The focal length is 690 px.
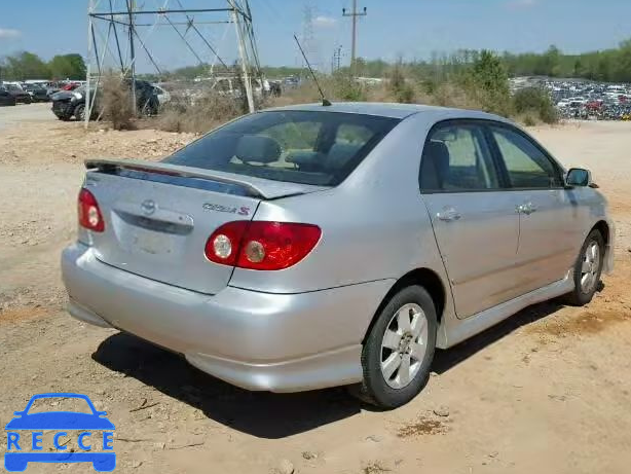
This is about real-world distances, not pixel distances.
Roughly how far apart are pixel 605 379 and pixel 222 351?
2575mm

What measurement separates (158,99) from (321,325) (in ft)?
79.0

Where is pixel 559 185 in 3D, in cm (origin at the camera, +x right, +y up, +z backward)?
(189, 40, -537)

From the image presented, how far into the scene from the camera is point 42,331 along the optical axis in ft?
15.9

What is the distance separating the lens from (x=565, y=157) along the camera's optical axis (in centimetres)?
1839

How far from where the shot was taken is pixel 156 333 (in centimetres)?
343

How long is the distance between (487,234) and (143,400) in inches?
89.6

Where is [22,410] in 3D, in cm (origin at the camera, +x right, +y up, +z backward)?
(-154, -91, -365)

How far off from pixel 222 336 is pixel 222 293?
0.65 ft

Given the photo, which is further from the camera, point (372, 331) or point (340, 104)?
point (340, 104)

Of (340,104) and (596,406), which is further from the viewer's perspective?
(340,104)

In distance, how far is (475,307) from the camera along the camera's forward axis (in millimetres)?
4395

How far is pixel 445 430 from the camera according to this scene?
145 inches

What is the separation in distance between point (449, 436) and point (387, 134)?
5.50ft

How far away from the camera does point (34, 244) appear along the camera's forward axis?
24.1 feet

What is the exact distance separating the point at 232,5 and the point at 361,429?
18906mm

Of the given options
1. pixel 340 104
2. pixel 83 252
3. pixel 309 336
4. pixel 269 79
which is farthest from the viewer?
pixel 269 79

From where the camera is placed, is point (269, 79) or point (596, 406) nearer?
point (596, 406)

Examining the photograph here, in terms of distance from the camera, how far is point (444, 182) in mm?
4146

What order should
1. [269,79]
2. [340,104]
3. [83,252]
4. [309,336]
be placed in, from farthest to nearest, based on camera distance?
[269,79], [340,104], [83,252], [309,336]

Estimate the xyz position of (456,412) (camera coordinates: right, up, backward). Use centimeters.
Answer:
(79, -98, -388)

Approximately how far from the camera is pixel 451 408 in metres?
3.93

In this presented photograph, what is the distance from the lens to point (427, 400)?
4021 millimetres
